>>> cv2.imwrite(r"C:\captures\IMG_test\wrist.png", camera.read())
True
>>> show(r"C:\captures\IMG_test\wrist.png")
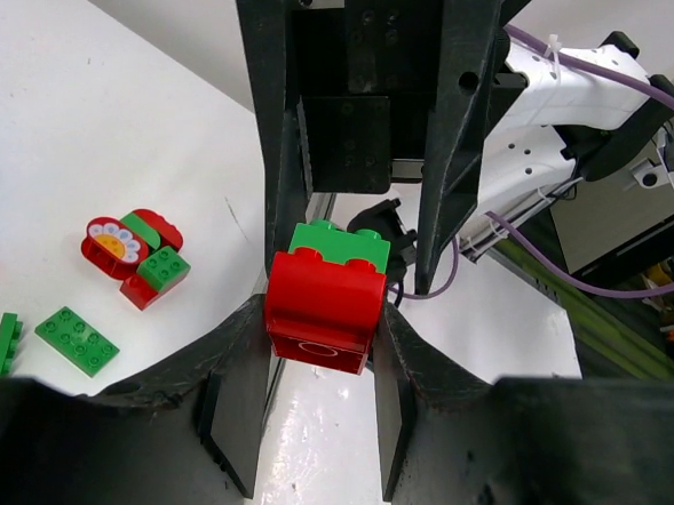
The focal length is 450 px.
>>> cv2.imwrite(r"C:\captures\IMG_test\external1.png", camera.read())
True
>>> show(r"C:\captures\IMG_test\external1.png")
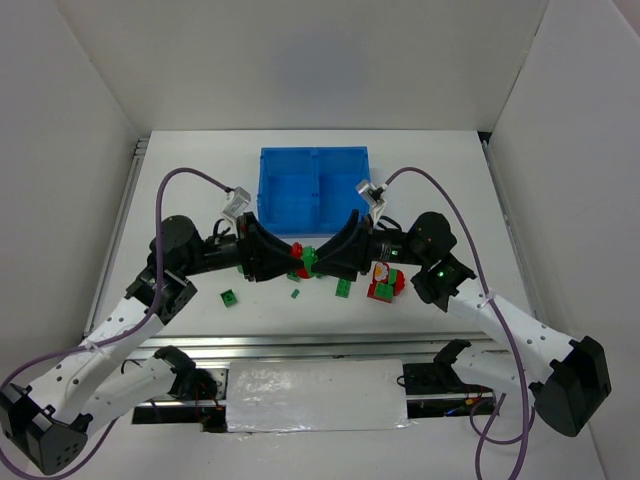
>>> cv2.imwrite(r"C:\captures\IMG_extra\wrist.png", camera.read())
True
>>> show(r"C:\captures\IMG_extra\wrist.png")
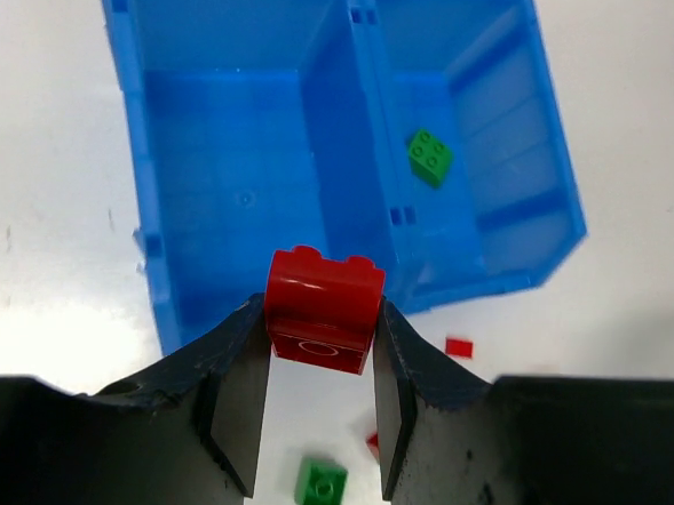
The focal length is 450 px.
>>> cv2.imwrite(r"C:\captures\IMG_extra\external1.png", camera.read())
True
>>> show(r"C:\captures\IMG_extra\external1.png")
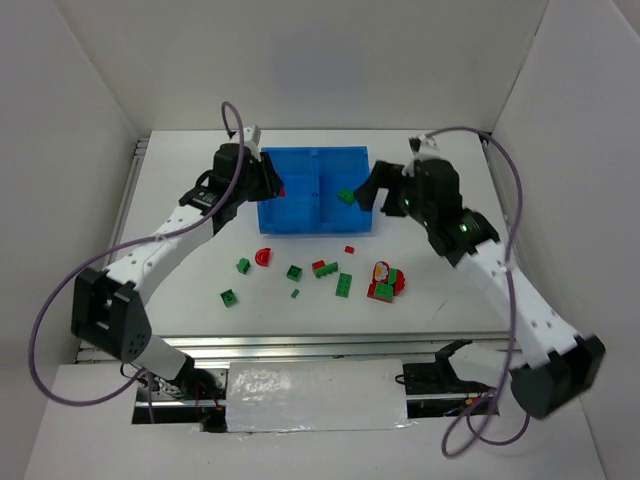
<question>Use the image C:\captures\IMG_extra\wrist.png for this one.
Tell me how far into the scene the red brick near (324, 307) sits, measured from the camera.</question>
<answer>0.127 metres</answer>
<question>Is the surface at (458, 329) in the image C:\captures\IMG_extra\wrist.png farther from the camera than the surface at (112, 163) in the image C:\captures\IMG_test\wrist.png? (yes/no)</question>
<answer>no</answer>
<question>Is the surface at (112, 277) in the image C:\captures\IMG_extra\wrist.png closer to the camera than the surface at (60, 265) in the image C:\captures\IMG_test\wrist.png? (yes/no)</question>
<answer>yes</answer>
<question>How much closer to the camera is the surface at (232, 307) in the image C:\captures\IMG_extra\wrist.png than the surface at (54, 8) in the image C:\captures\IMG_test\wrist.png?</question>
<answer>0.287 metres</answer>
